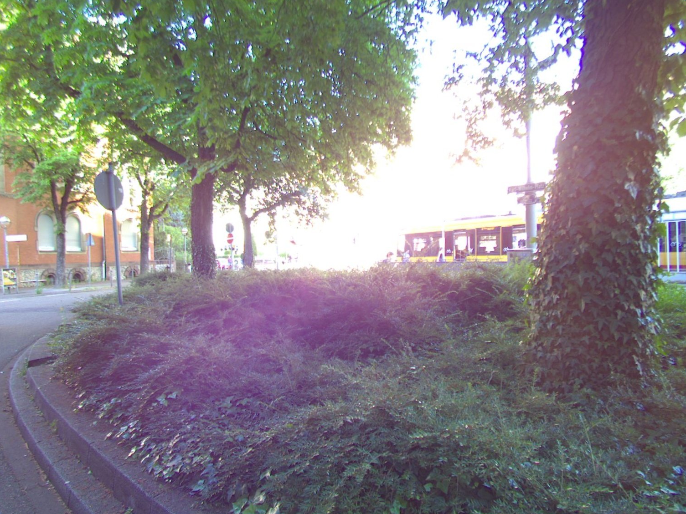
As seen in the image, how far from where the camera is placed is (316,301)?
6119mm

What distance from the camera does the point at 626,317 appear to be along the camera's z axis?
10.3 feet

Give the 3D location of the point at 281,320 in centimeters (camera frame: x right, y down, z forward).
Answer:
(-78, 78, 571)

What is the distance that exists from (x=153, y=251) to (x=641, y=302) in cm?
3676

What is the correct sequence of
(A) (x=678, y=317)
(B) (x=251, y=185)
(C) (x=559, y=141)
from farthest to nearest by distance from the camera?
1. (B) (x=251, y=185)
2. (C) (x=559, y=141)
3. (A) (x=678, y=317)

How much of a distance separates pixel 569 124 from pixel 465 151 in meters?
5.20

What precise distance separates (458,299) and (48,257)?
29189 millimetres

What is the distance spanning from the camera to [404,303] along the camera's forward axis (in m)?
5.31

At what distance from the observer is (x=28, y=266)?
1035 inches

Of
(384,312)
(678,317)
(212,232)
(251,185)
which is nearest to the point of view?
(678,317)

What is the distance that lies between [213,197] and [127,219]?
76.6 feet

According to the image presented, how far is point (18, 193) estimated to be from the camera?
22748 millimetres

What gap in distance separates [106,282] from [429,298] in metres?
31.4

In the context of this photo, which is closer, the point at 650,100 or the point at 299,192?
the point at 650,100

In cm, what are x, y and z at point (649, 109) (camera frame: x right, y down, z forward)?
(200, -94, 308)

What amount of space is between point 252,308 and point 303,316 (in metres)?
0.64

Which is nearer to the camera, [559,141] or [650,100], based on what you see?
[650,100]

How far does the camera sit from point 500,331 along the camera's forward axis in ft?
20.0

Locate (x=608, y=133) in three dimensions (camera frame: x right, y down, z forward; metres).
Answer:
(1.79, -0.81, 3.17)

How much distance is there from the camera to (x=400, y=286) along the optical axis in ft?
21.1

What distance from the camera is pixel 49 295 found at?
2160 cm

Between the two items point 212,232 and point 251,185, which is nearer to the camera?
point 212,232

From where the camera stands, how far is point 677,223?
3.23 meters
